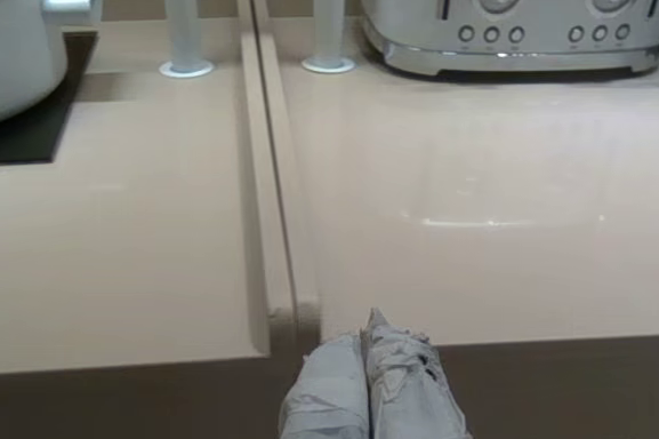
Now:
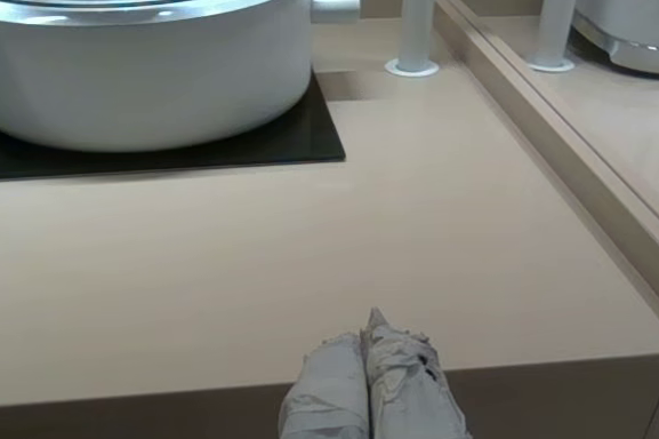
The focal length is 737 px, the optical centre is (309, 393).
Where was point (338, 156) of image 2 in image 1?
[45, 157]
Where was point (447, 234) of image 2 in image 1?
[99, 235]
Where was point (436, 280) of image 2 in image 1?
[56, 281]
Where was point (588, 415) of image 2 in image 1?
[181, 418]
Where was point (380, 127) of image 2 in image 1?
[113, 128]
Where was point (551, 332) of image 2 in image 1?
[132, 333]
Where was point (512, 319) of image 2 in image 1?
[101, 320]
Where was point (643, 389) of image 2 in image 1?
[228, 392]
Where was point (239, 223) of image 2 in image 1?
out of view
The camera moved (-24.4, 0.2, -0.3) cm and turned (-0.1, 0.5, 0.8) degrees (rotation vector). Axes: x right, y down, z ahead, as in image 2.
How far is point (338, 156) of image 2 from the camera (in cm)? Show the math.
In image 1: (45, 157)
Lens distortion: small
Without the rotation = (45, 157) rotated by (0.1, -0.5, -0.8) degrees = (34, 159)
Disparity in x = 34 - 338 = -304 px
Pixels from centre = 34 - 309 = -275 px
Depth = (focal length · move right - pixels from centre · move ahead) / disparity = (737 · (-24.4) - (-275) · (-0.3)) / (-304) = (-17982.8 - 82.5) / (-304) = -18065.3 / (-304) = 59.4 cm
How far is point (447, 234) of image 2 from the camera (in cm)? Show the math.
In image 1: (99, 235)
Lens distortion: small
Without the rotation = (99, 235) rotated by (0.1, -0.5, -0.8) degrees = (90, 236)
Disparity in x = 90 - 447 = -357 px
Pixels from centre = 90 - 309 = -219 px
Depth = (focal length · move right - pixels from centre · move ahead) / disparity = (737 · (-24.4) - (-219) · (-0.3)) / (-357) = (-17982.8 - 65.7) / (-357) = -18048.5 / (-357) = 50.6 cm
